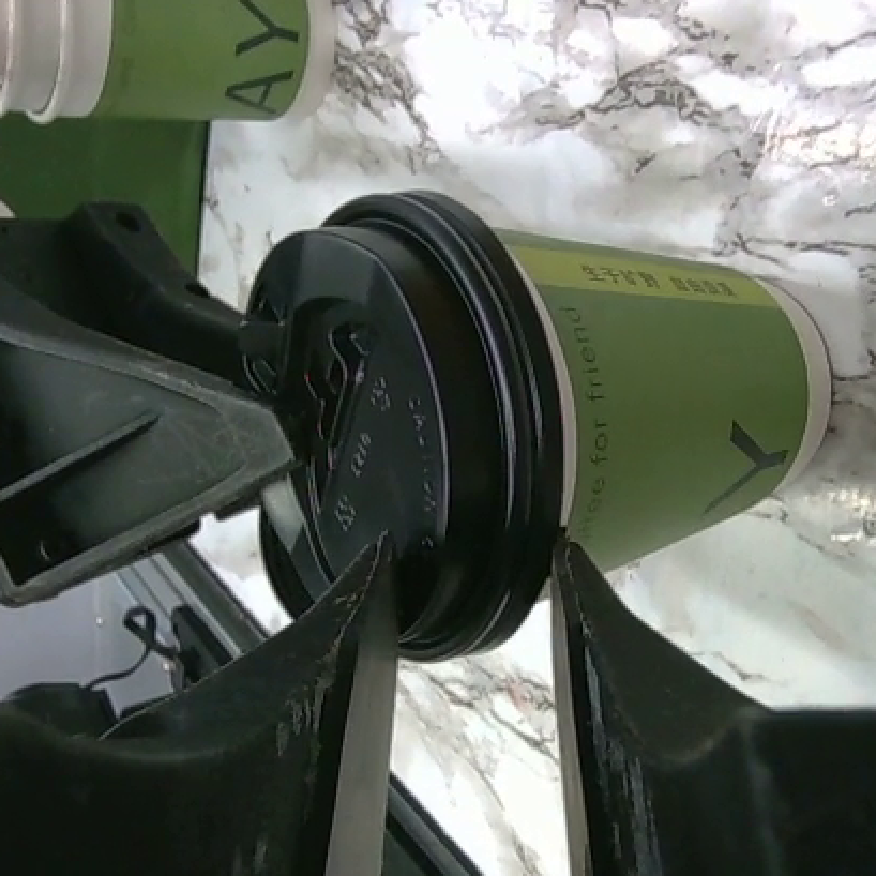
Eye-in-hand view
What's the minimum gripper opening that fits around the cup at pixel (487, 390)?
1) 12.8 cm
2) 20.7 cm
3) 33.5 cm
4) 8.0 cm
4
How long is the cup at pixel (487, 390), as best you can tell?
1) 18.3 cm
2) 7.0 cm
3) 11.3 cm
3
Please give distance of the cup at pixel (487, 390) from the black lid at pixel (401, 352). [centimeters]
1.6 cm
